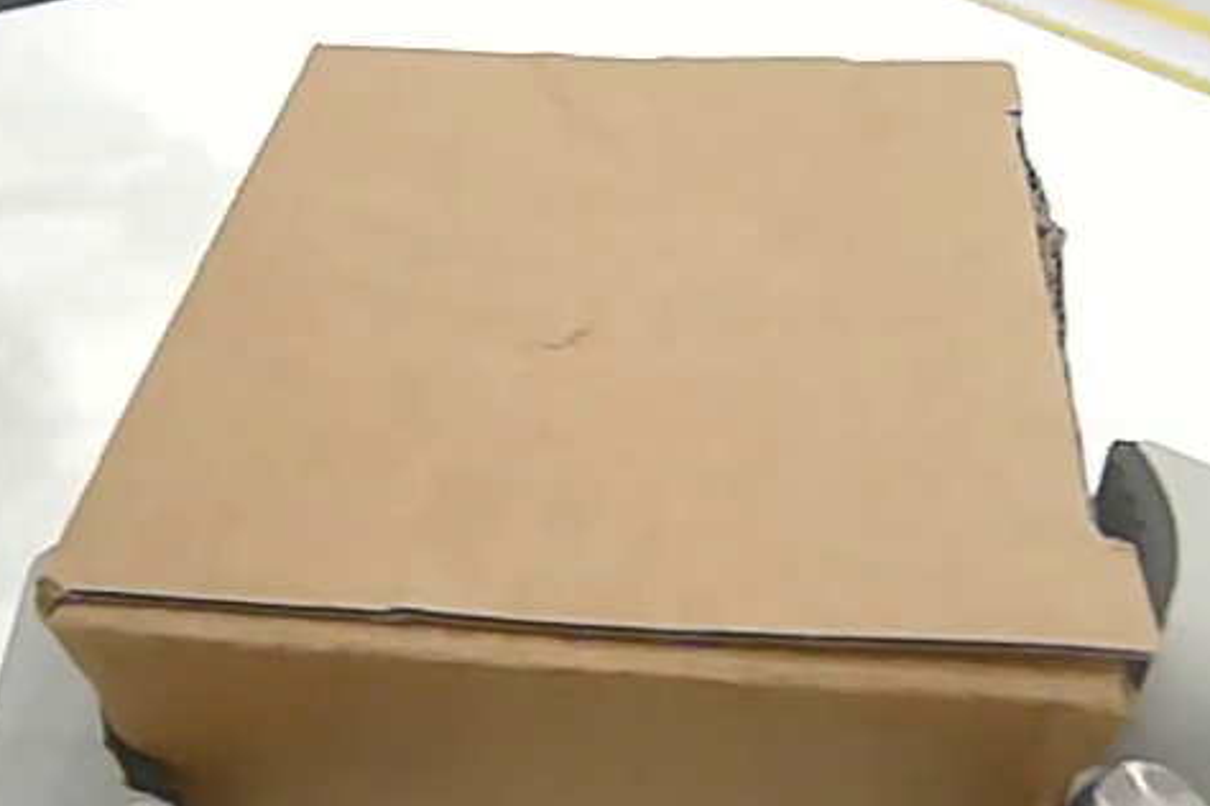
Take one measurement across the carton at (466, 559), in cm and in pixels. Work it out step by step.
Real span ≈ 8.0 cm
Opposite edges: (55, 549), (1145, 576)
Span in the image = sqrt((1145 - 55)^2 + (576 - 549)^2) = 1090 px
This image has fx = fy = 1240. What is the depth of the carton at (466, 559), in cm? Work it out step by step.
Depth = focal length * real span / span in the image = 1240 * 8.0 / 1090 = 9.1 cm
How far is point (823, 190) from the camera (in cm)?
11.8
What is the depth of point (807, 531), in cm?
9.1
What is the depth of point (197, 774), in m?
0.10
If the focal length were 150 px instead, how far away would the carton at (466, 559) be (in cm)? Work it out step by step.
Depth = focal length * real span / span in the image = 150 * 8.0 / 1090 = 1.1 cm
